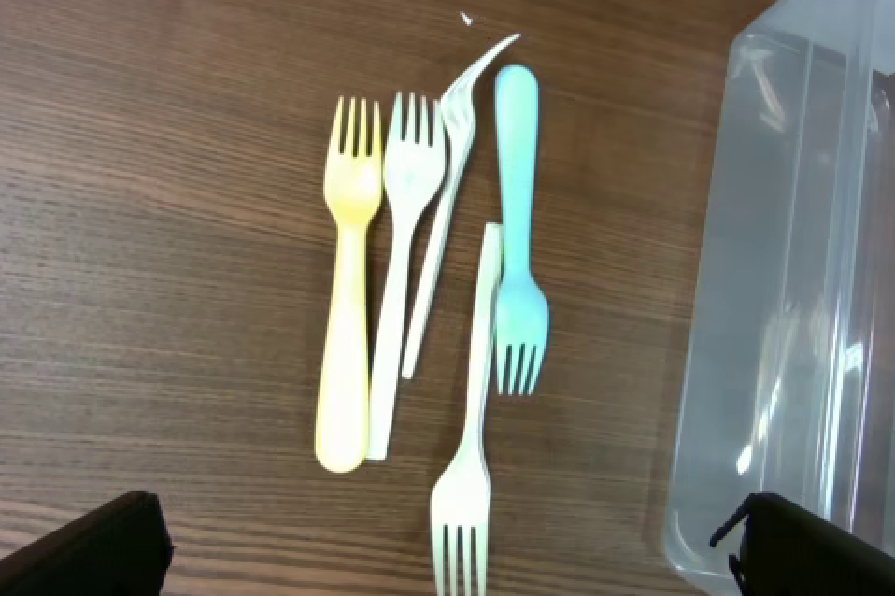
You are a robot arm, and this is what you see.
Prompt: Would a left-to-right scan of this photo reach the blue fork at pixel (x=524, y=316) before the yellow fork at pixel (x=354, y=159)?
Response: no

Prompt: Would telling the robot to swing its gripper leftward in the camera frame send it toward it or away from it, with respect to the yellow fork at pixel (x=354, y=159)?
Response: toward it

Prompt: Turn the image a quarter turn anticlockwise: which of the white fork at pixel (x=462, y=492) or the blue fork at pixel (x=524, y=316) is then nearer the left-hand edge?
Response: the blue fork

